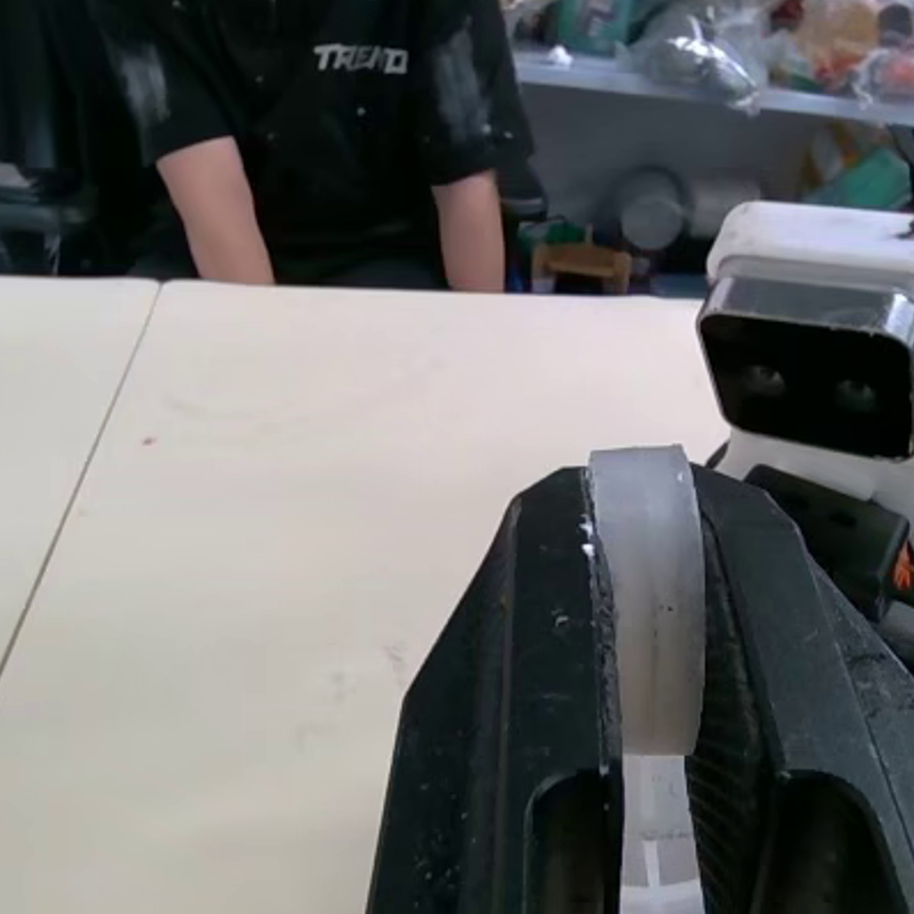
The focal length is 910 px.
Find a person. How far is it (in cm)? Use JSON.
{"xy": [299, 83], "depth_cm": 90.5}
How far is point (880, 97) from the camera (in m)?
1.399
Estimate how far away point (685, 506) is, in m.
0.084
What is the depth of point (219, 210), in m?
0.911
